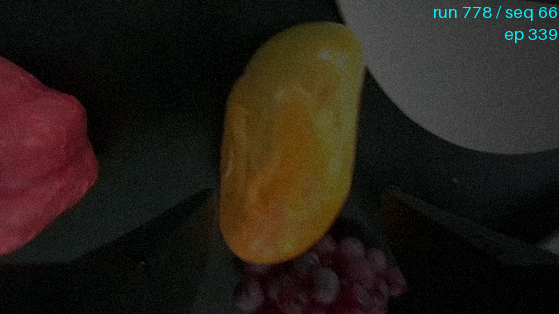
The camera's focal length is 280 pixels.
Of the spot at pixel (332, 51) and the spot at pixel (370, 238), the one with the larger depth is the spot at pixel (370, 238).
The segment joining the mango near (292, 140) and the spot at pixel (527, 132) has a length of eight inches.
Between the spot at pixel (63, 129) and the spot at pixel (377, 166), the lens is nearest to the spot at pixel (63, 129).
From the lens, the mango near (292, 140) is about five inches away.
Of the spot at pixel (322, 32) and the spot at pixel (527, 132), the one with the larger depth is the spot at pixel (527, 132).
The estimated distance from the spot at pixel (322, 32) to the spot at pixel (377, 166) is four inches.
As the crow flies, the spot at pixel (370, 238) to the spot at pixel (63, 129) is eight inches.
